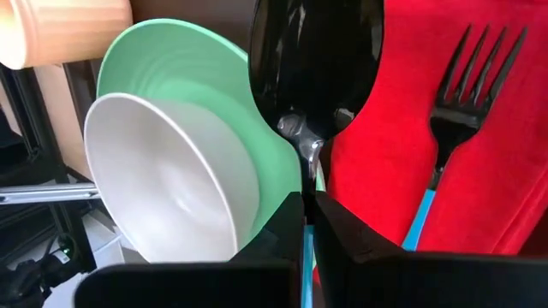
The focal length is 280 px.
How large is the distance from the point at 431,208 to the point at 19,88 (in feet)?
1.86

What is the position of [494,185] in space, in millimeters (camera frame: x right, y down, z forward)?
(117, 16, 150)

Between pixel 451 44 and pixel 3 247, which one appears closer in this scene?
pixel 451 44

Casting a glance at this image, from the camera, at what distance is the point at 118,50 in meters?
0.23

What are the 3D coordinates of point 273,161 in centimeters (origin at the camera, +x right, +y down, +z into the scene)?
(-0.4, 0.5, 22.7)

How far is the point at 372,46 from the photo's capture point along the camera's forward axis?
83 millimetres

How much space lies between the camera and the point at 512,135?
5.41 inches

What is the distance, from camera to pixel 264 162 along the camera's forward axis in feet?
0.76

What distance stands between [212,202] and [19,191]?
360 millimetres

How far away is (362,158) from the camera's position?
18.5cm

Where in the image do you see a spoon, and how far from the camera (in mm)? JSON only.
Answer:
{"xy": [315, 60], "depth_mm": 85}

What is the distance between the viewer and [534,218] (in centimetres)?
14.5

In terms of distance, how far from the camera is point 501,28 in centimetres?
12.4

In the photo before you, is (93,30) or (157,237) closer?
(93,30)

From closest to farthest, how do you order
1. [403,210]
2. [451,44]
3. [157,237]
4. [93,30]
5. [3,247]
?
[451,44] → [403,210] → [93,30] → [157,237] → [3,247]

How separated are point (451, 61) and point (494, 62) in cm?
1.8

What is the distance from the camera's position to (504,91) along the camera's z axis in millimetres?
132

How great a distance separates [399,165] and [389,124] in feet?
0.09

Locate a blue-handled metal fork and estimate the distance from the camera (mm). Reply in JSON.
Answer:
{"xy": [455, 122], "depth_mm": 150}
